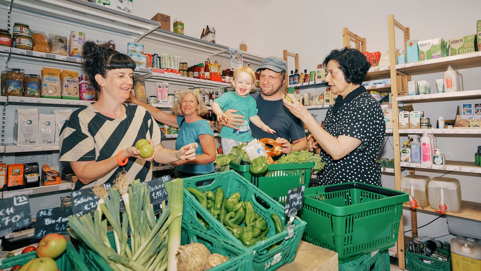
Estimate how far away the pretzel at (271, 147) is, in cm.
175.9
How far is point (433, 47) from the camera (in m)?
3.215
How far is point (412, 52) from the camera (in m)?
3.371
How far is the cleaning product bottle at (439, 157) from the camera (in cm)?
316.6
